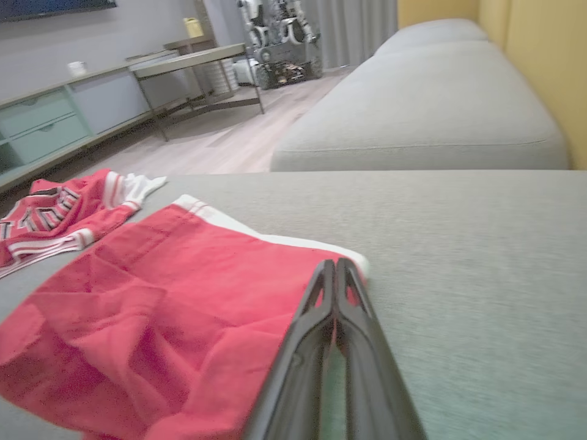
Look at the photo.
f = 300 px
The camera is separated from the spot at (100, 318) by 14.4 cm.
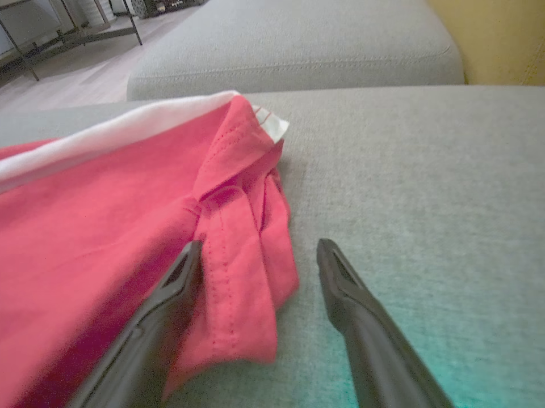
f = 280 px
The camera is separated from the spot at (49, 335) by 7.8 cm.
